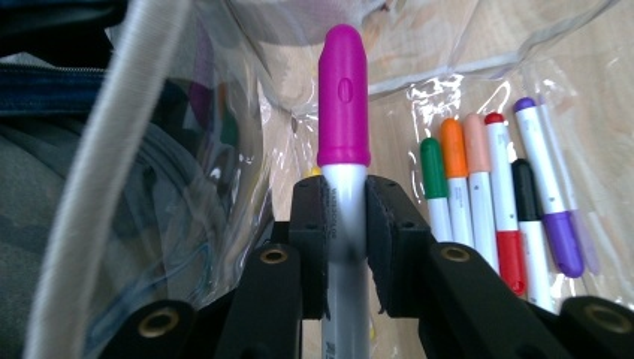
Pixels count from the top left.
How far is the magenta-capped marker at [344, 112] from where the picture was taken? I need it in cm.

11.4 cm

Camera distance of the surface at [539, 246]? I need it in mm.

231 mm

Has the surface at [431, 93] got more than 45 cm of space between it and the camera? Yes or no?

no

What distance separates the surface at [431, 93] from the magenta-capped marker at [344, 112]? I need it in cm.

18.1 cm

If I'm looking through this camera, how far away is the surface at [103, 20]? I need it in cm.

31.4 cm

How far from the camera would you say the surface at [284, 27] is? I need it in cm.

11.0 cm

